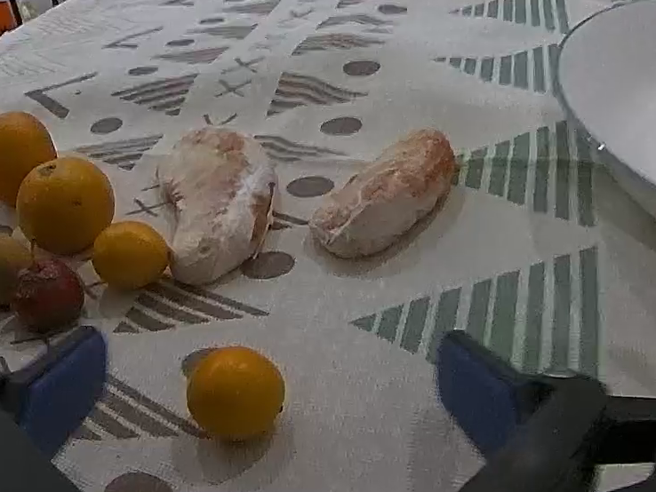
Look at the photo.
<question>Reading the picture upward from its lower edge, which comes last, the lone mandarin located at (x=236, y=392) or the dark red fruit located at (x=48, y=293)?</question>
<answer>The dark red fruit</answer>
<question>Hooking the small mandarin located at (x=130, y=255) and towing it rightward across the picture would take it which way, toward the centre or away from the centre?</question>
<answer>Toward the centre</answer>
<question>If tape were laid horizontally from the left edge of the picture, which would it reach using less tape, the small mandarin located at (x=130, y=255) or the lone mandarin located at (x=236, y=392)?</question>
<answer>The small mandarin</answer>
<question>Starting your eye at the dark red fruit located at (x=48, y=293) in the image and moving it to the lone mandarin located at (x=236, y=392), does your gaze move right or left?</question>
<answer>Right</answer>
<question>To shift the view from the smaller located at (x=385, y=194) toward the dark red fruit located at (x=48, y=293), should the camera pan left or right?</question>
<answer>Left</answer>
